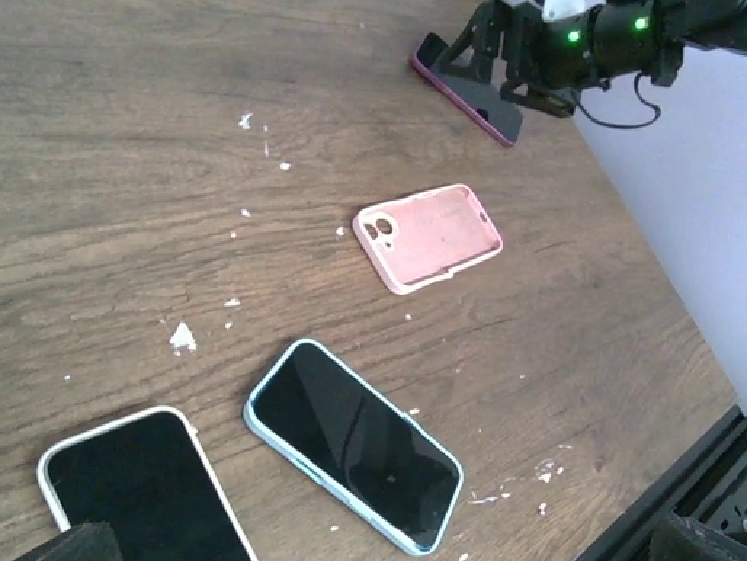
**vertically in the picture, does the white-rimmed phone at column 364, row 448 go down or up to reach the pink phone case at column 422, row 237?
A: down B: up**
B

**gripper left of the white-rimmed phone?
A: Yes B: No**
B

**Which horizontal direction should the blue case at column 256, row 426 be moved so that it is in the centre of the image, not off to one side?
A: right B: left**
A

**To be at the blue case at column 256, row 426, must the pink phone case at column 422, row 237 go farther from the camera or closer to it?
A: closer B: farther**
A

**Compared with the pink phone case at column 422, row 237, is the blue case at column 256, row 426 further right or left in the photo?
A: right B: left**
B

